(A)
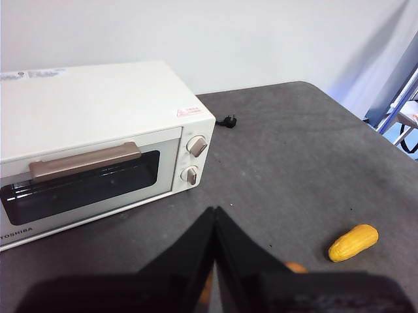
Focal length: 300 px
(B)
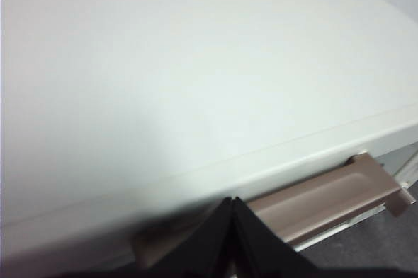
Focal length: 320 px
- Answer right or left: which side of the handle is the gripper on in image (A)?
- Right.
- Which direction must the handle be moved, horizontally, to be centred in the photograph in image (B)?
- Left.
